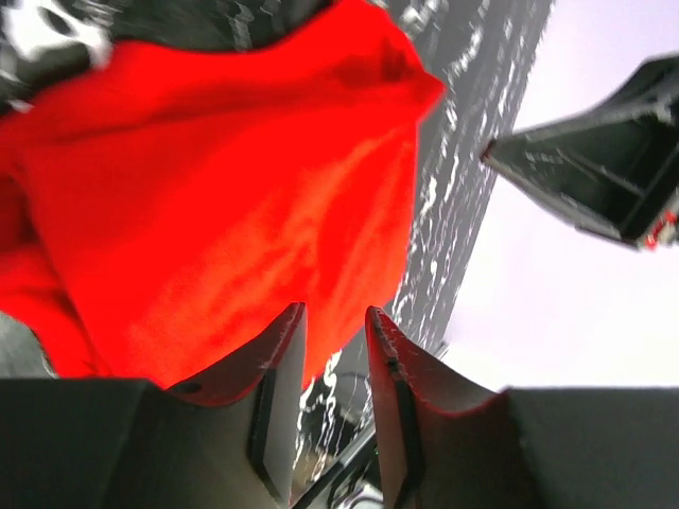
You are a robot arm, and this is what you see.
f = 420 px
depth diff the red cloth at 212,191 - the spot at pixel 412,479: 102mm.
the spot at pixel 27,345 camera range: 156mm.
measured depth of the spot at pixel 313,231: 233mm.
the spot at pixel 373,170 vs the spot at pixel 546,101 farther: The spot at pixel 546,101.
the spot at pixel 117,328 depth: 154mm.
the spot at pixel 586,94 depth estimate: 595mm.
